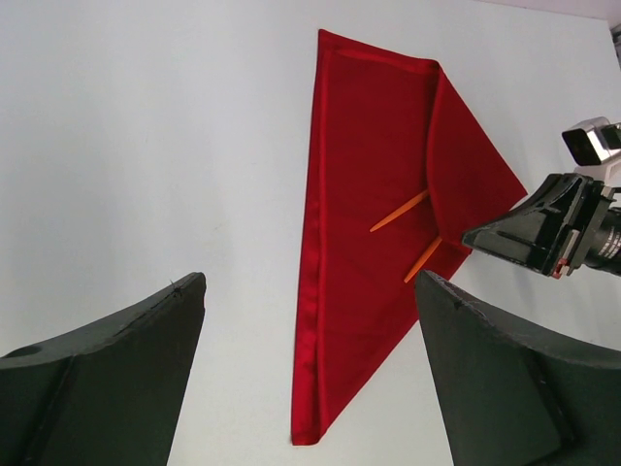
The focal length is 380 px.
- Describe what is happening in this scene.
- A dark red cloth lies partly folded on a plain white surface, with two thin orange sticks visible against it. A robot gripper reaches in from the right and touches the edge of a folded part. Two dark gripper fingers are also visible at the bottom of the view.
- How much is the distance from the napkin at <364, 194> to the spot at pixel <75, 218>?
- about 11.5 inches
- For the spot at pixel <284, 235> and the spot at pixel <492, 405>, which is farther from the camera?
- the spot at pixel <284, 235>
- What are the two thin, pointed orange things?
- Thin orange sticks
